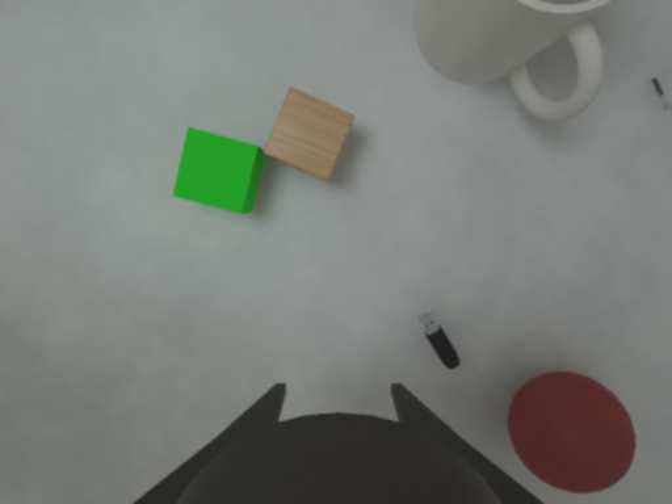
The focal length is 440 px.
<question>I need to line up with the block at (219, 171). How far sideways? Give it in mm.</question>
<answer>From here, 64 mm left.</answer>
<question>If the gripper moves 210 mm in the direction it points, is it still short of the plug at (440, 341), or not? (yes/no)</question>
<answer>no</answer>
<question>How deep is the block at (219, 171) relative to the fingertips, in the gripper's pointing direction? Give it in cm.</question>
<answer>Still 7.5 cm.</answer>
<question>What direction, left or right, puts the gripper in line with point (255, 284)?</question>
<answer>Pretty sure it's left.</answer>
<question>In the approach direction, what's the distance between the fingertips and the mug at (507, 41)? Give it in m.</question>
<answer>Roughly 0.041 m.</answer>
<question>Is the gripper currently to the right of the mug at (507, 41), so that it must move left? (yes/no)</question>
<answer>no</answer>
